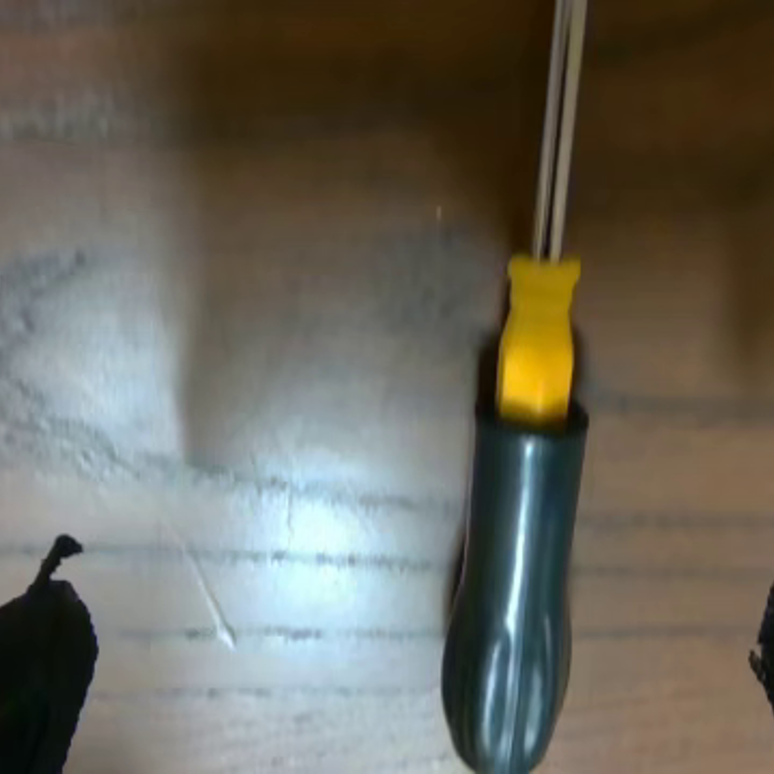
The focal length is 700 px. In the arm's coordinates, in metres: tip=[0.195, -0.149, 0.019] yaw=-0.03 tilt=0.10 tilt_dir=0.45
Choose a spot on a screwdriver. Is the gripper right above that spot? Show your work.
Screwdriver: at (504, 674)
Where the gripper would land: (402, 504)
Gap right in the picture ≈ 0.016 m
Gap up in the picture ≈ -0.024 m
Picture right, in the arm's axes = (cos(yaw), sin(yaw)) = (cos(-0.03), sin(-0.03)) = (1.000, -0.030)
Picture up, in the arm's axes = (-sin(yaw), cos(yaw)) = (0.030, 1.000)
Move = gap right * picture right + gap up * picture up = 0.016 * (1.000, -0.030) + (-0.024) * (0.030, 1.000) = (0.015, -0.024) m
Target = tip + move = (0.195, -0.149) + (0.015, -0.024) = (0.210, -0.173) m
Distance to move = sqrt(0.015^2 + (-0.024)^2) = 0.028 m
Lined up (within 0.02 m)? 0.028 >= 0.02, so no
